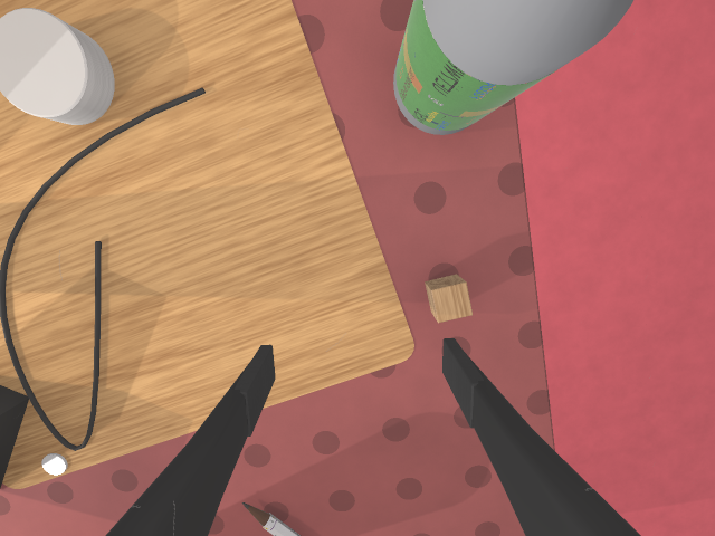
1. Depth of the cube at (448, 298) from the viewer?
0.211 m
2. Given the cylinder at (53, 68) and point (26, 299), return the one farther from the camera.
point (26, 299)
3. Estimate the distance that separates the bottle at (489, 54) and the cylinder at (53, 68).
0.228 m
4. Which one is closer up, the bottle at (489, 54) or the coin at (55, 463)?
the bottle
